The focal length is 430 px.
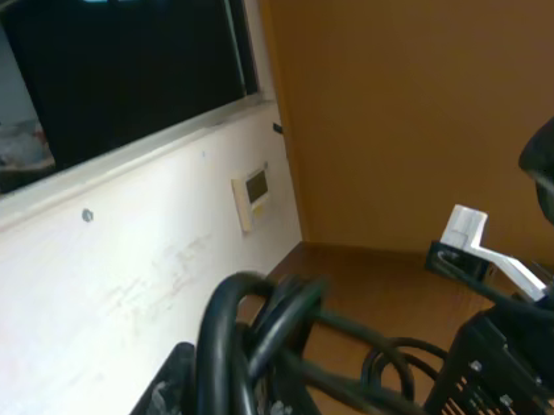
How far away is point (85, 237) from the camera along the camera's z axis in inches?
23.14

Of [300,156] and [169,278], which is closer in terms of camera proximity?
[169,278]

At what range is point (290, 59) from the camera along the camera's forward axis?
984mm

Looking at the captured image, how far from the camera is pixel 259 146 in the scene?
3.170 ft

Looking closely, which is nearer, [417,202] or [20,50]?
[20,50]

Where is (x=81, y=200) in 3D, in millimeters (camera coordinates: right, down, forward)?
(-276, -9, 581)

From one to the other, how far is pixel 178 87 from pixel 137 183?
0.827ft

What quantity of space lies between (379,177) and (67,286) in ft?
2.255

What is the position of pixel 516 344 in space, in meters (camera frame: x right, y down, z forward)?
(0.135, 0.078, 0.253)

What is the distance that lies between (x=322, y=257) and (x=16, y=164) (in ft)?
2.314

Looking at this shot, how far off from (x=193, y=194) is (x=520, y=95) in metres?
0.610

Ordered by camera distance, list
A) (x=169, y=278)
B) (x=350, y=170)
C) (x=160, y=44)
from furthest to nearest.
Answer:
(x=350, y=170) > (x=160, y=44) > (x=169, y=278)

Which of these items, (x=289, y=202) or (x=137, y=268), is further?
(x=289, y=202)

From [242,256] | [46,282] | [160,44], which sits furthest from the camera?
[242,256]

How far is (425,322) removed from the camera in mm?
772

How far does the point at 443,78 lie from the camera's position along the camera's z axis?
850 mm

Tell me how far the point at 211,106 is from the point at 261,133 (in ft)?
0.430

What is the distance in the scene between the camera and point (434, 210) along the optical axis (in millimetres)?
954

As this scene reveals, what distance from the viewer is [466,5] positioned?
78.9 cm

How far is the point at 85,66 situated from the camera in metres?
0.647

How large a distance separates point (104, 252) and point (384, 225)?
0.649 m

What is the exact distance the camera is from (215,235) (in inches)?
33.16

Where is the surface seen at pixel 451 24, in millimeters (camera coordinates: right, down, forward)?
(314, -332, 810)
